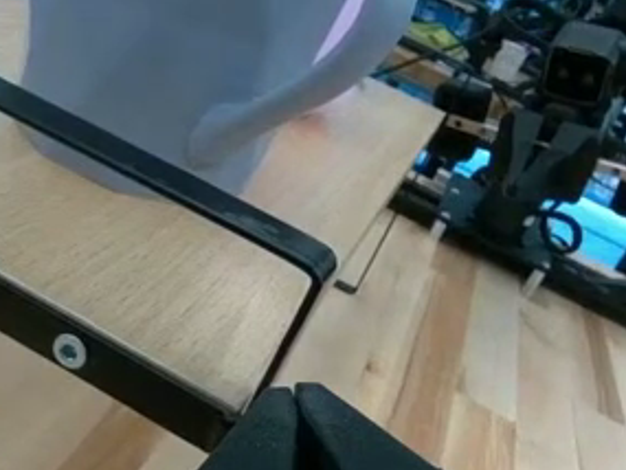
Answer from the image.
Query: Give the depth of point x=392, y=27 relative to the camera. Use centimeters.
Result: About 15.2 cm
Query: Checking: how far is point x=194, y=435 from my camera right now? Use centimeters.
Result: About 12.9 cm
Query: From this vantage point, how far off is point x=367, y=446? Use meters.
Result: About 0.081 m
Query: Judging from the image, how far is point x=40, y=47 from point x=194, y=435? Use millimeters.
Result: About 110 mm
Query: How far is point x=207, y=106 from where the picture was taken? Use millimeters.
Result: About 174 mm
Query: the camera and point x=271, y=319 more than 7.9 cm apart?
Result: Yes
